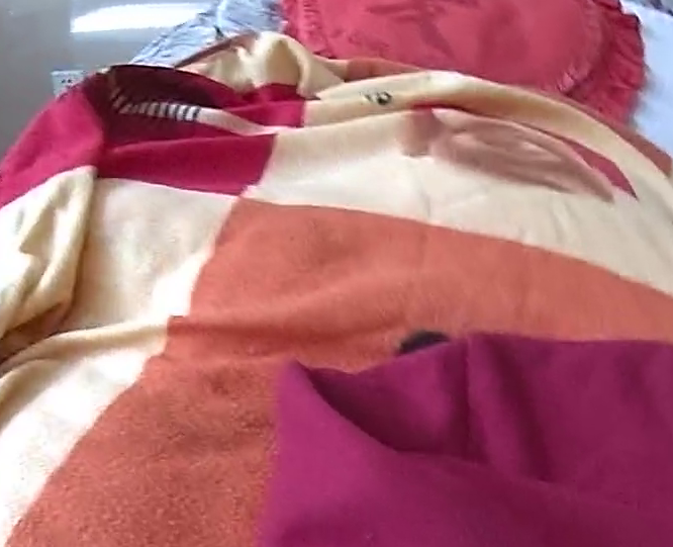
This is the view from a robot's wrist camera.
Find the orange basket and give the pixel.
no orange basket in this image

